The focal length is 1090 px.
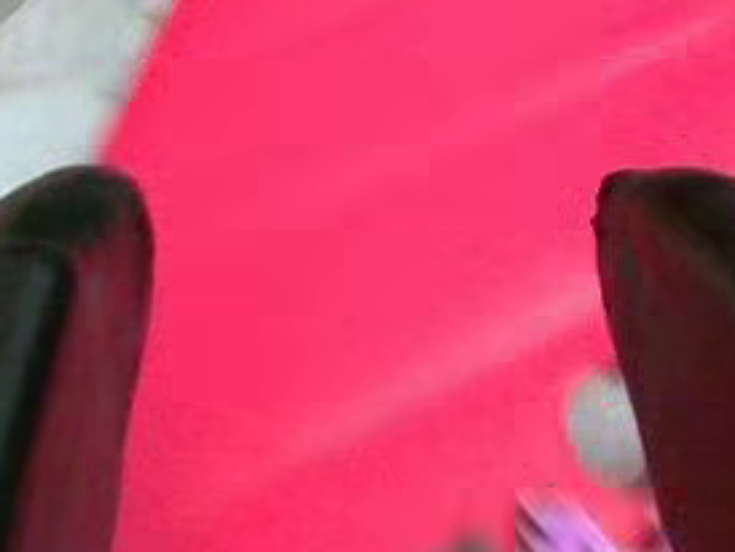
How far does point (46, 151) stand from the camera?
0.76 metres

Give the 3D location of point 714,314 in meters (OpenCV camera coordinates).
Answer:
(0.024, 0.003, 0.076)

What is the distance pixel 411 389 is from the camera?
21.9cm

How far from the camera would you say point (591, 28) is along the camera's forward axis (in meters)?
0.25

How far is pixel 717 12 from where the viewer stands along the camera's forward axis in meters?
0.26

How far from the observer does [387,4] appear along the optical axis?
25.3cm

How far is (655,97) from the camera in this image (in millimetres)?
253

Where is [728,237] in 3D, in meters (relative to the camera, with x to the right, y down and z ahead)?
(0.025, -0.003, 0.077)

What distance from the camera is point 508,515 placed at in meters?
0.21

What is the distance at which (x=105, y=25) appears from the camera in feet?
2.66

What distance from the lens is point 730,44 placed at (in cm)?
25.4
